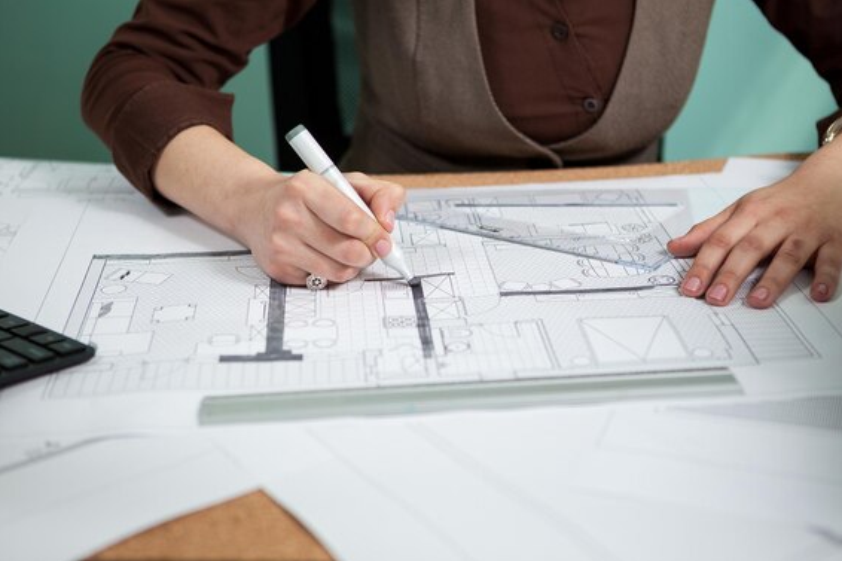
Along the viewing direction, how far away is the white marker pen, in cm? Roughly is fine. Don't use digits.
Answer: One hundred seven centimetres
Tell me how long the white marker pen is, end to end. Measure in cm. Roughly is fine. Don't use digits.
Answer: Thirteen centimetres
